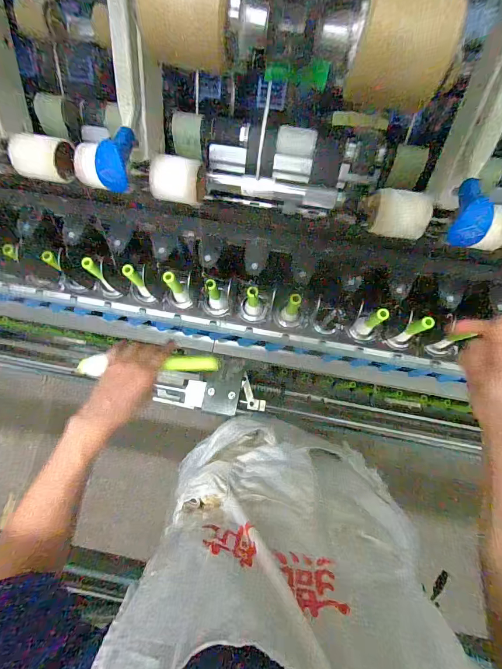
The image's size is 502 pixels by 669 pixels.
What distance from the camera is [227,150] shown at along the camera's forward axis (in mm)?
345

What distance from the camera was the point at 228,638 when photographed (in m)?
0.214

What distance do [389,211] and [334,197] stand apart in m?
0.079

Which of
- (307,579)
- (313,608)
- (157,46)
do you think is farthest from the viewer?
(307,579)

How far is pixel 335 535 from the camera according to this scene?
1.075 feet

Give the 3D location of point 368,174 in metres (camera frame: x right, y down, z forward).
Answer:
(0.120, -0.164, 0.337)

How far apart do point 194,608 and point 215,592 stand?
0.020m

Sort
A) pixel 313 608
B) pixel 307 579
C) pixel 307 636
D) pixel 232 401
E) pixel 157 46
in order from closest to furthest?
pixel 157 46 < pixel 307 636 < pixel 313 608 < pixel 307 579 < pixel 232 401

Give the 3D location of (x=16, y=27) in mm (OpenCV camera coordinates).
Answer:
(-211, -276, 296)

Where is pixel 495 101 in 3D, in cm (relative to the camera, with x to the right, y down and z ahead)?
(17.3, -16.5, 23.3)

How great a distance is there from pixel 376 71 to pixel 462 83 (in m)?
0.247

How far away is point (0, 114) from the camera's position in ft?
0.972

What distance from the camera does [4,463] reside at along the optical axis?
4.270 ft

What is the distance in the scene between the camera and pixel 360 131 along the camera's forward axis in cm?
31.8

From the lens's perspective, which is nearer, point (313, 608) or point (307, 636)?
point (307, 636)

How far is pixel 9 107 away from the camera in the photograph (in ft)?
0.992

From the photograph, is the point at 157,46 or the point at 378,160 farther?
the point at 378,160

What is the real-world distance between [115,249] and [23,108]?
0.661ft

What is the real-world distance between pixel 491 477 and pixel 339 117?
405 mm

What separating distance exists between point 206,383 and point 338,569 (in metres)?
0.669

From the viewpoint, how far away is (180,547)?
289 millimetres

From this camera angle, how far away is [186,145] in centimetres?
32.7

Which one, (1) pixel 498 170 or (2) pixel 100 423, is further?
(2) pixel 100 423
